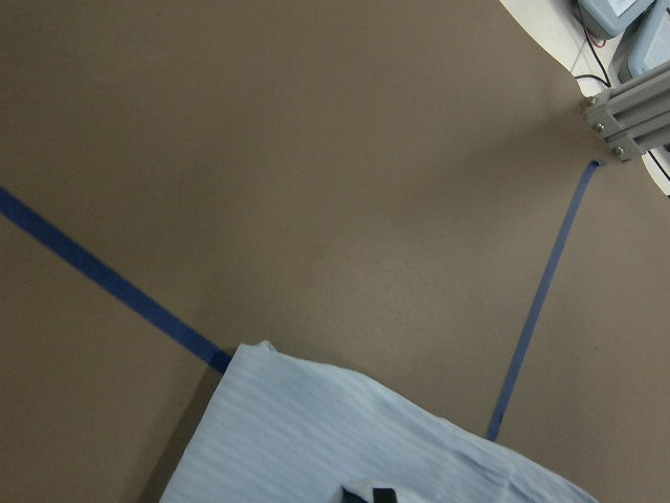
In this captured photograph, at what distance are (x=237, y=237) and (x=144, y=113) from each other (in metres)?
0.086

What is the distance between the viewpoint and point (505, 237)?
388 millimetres

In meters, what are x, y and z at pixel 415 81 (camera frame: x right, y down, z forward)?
(0.062, -0.135, 0.379)

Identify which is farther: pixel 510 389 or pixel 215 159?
pixel 510 389

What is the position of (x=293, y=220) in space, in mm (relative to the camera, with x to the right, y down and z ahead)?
(-26, -21, 304)

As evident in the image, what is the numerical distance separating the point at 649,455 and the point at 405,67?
38.4cm

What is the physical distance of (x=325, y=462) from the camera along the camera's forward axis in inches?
10.75

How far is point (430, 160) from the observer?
0.369 meters

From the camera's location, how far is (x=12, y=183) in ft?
0.778

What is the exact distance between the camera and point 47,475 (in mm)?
217

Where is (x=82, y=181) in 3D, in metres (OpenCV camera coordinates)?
(-0.131, -0.038, 0.252)

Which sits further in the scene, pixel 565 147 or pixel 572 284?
pixel 565 147

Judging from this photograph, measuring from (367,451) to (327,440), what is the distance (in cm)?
2.8

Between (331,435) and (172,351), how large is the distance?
101 mm

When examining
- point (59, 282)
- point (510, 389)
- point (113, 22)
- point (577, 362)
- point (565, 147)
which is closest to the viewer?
point (59, 282)

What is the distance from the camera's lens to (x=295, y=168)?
313 mm

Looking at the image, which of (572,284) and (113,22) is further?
(572,284)

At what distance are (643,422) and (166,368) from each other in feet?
1.314

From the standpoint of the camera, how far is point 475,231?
1.230 feet

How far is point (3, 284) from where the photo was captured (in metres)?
0.227

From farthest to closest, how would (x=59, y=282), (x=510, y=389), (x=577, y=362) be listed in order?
1. (x=577, y=362)
2. (x=510, y=389)
3. (x=59, y=282)

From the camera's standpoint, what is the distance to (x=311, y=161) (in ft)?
1.048

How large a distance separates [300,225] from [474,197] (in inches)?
6.06
